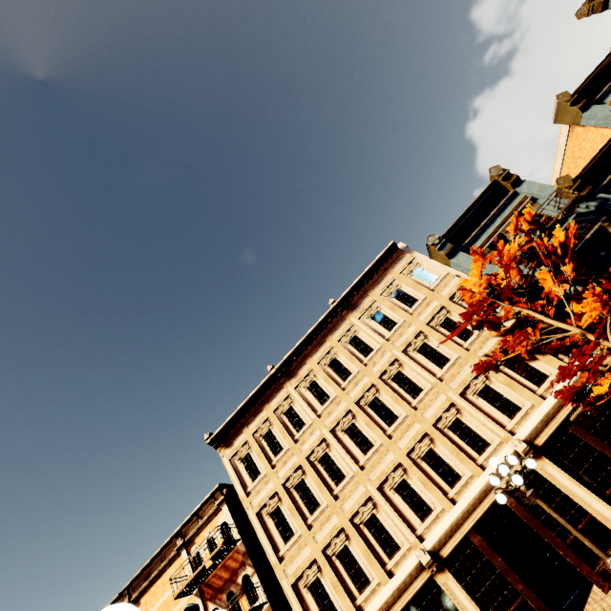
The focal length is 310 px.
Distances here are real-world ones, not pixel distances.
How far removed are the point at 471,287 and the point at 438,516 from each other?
8.56 metres

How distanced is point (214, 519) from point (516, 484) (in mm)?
14530

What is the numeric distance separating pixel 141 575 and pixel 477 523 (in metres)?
17.1

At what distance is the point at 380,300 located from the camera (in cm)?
1630

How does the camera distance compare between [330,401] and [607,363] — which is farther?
[330,401]

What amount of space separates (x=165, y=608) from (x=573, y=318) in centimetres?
2155

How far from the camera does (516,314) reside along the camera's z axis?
12953 mm

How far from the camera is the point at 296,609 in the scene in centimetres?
1152

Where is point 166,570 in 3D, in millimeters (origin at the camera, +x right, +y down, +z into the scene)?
(-7165, 13665, 15758)

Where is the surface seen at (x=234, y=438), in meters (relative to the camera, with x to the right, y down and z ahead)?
(-3.82, 7.15, 16.39)

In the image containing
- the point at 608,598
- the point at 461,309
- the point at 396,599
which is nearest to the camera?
the point at 608,598

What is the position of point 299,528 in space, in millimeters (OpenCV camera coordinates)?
(-260, 9343, 12805)

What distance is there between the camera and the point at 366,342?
15695mm

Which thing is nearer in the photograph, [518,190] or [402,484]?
[402,484]

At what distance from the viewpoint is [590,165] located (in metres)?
13.6

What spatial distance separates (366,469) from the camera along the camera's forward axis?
12.7 meters

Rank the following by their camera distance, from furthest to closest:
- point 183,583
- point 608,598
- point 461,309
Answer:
point 183,583
point 461,309
point 608,598

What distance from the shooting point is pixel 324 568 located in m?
11.7

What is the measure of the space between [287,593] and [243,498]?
400cm

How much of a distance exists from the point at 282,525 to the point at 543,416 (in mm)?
11291

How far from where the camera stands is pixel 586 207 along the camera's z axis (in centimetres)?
1338

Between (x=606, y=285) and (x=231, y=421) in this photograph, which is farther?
(x=231, y=421)

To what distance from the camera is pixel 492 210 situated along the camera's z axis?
1556 cm
